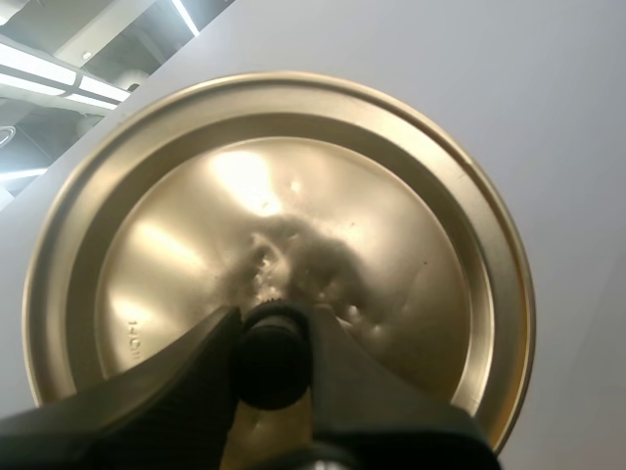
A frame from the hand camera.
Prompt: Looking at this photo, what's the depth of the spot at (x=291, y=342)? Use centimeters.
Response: around 11.3 centimeters

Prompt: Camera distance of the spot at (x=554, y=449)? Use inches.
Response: around 20.4 inches

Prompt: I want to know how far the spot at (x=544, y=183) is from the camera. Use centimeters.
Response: around 42.2 centimeters

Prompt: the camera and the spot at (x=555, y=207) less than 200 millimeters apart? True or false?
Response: false

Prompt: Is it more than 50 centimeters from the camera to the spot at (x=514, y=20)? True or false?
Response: false

